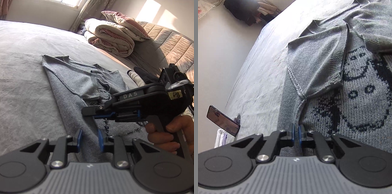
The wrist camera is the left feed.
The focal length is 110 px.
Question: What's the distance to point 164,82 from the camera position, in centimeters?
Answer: 17.4 centimeters

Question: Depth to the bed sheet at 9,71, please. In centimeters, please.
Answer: 21.2 centimeters

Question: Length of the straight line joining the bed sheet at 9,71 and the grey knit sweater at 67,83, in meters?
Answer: 0.160 meters

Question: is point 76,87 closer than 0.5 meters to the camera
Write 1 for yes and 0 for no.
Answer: 1

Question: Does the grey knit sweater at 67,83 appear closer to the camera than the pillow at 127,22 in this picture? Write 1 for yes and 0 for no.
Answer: 1

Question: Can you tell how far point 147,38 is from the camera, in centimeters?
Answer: 112.6 centimeters

